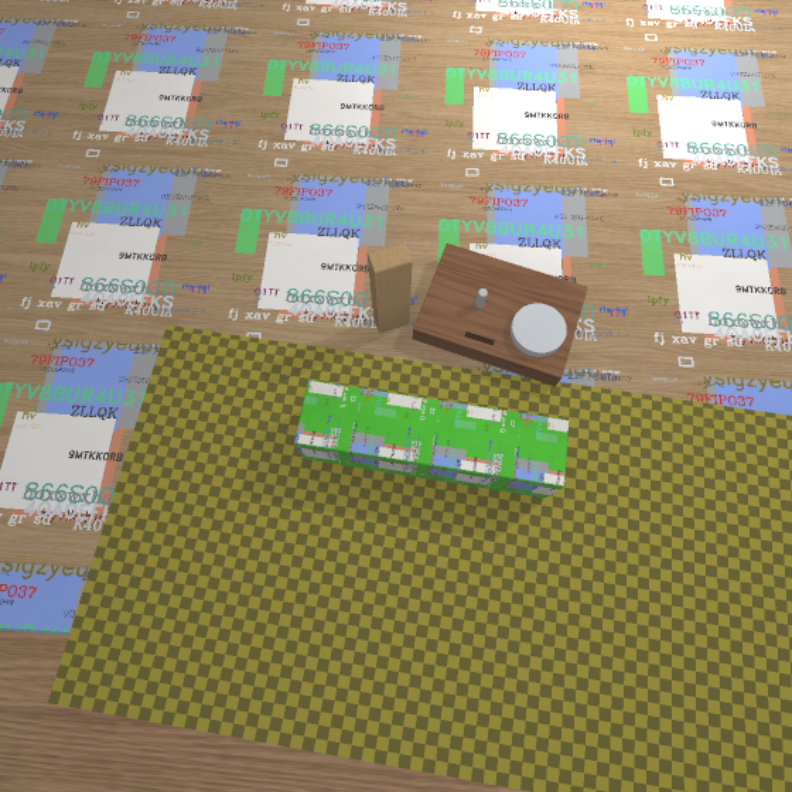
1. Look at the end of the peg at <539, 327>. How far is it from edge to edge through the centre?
4.6 cm
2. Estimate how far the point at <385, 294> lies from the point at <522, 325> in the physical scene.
12.2 cm
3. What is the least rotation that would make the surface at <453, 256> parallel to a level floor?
0 degrees
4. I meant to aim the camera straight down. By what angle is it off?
19 degrees
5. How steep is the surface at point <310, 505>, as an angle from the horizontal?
0 degrees
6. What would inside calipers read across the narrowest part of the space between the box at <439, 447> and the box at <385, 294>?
7.2 cm
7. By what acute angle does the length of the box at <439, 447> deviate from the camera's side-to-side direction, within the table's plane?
9 degrees
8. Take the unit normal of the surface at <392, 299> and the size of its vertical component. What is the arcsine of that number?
0 degrees
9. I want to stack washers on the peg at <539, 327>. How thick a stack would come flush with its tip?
0.9 cm
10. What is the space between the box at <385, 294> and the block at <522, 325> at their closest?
0.8 cm
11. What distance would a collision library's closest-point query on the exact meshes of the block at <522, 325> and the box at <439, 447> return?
4.7 cm
